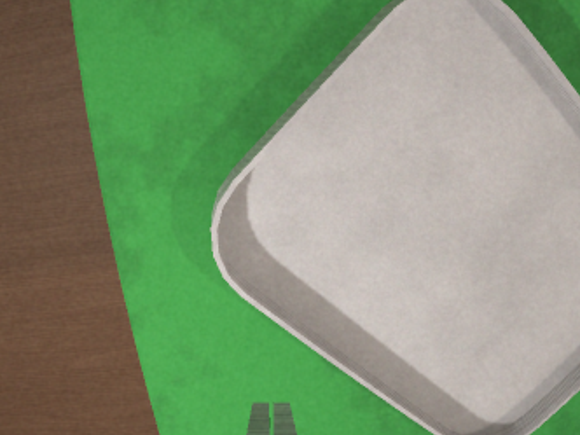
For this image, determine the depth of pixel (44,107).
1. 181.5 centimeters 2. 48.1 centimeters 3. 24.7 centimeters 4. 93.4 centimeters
4
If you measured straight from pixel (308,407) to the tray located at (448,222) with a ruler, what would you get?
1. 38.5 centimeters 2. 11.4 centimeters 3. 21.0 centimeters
2
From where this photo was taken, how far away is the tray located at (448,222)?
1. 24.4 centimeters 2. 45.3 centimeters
1
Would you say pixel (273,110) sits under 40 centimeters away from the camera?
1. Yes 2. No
1
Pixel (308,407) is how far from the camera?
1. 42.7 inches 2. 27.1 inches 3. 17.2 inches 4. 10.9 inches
4
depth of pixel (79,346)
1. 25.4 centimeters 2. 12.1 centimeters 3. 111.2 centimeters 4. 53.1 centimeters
3
